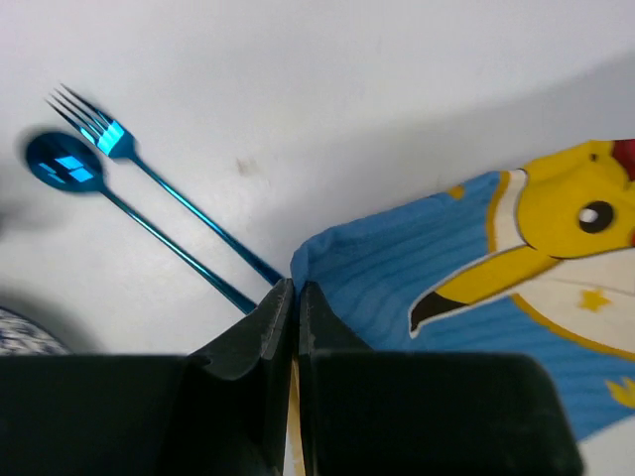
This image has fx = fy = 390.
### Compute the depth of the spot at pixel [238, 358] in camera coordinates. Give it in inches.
2.9in

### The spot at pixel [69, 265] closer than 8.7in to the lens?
Nope

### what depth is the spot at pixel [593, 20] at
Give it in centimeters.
37.1cm

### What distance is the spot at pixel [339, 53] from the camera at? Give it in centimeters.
34.7cm

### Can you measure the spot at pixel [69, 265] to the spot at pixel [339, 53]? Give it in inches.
11.7in

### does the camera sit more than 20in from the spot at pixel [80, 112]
Nope

